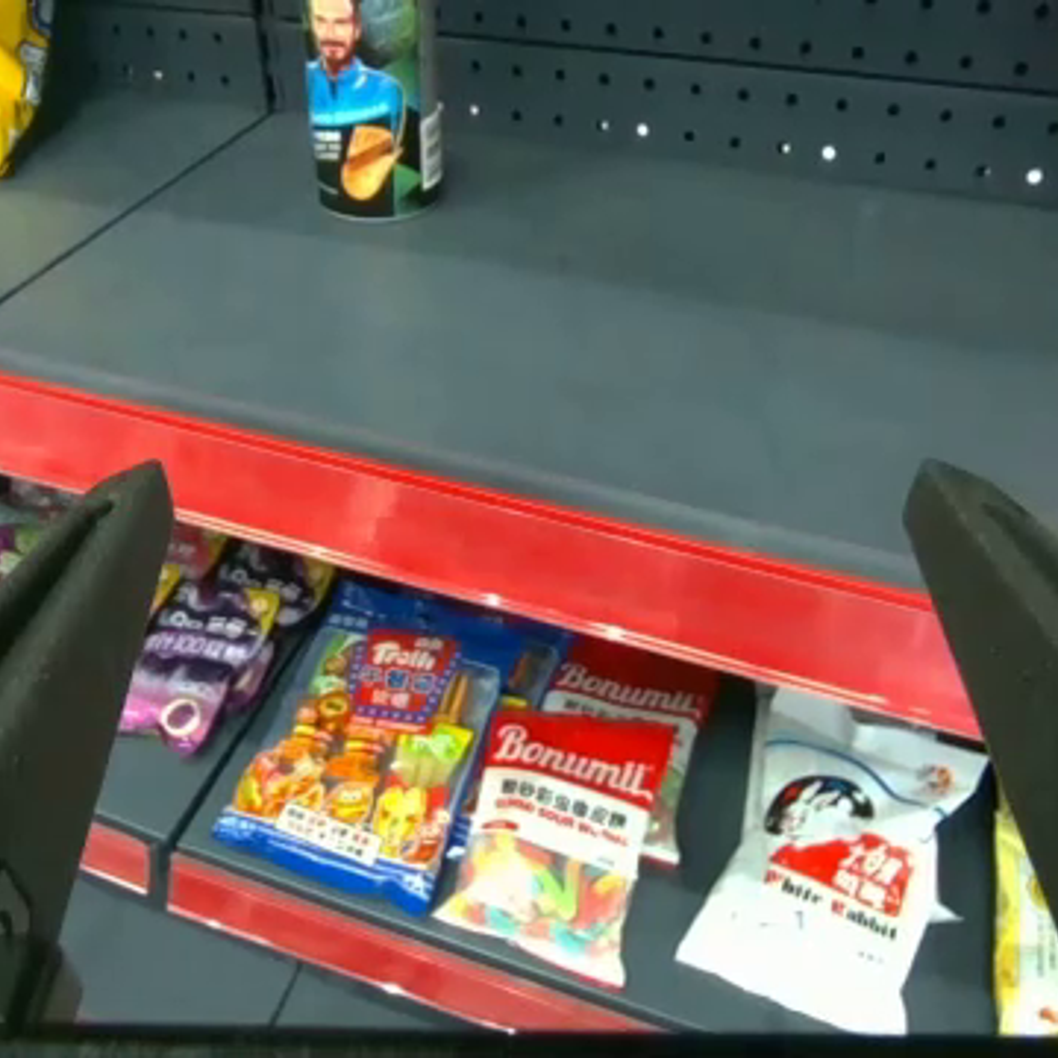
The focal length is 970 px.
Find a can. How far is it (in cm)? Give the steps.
Location: (368, 101)
Edges: (307, 110), (442, 110)
Apparent size = 442 - 307 = 135 px
Actual size ≈ 6.2 cm
Distance = focal length · actual size / apparent size = 970 · 6.2 / 135 = 44.5 cm
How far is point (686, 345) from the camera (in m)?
0.383
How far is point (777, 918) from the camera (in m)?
0.600
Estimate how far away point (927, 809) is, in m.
0.633
